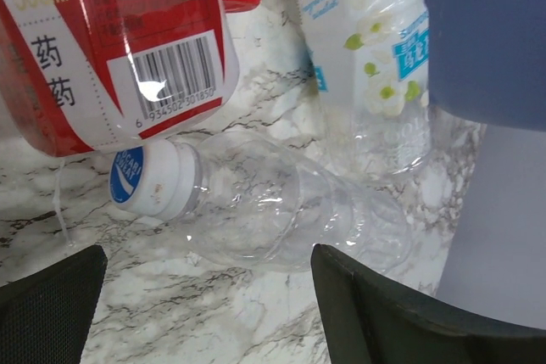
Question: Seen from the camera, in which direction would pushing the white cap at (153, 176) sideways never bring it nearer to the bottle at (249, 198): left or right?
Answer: left

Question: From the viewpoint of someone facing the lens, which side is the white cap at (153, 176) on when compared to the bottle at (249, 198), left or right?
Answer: right

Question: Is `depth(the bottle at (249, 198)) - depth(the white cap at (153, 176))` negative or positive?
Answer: positive

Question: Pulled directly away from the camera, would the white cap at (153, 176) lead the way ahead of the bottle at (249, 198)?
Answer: no

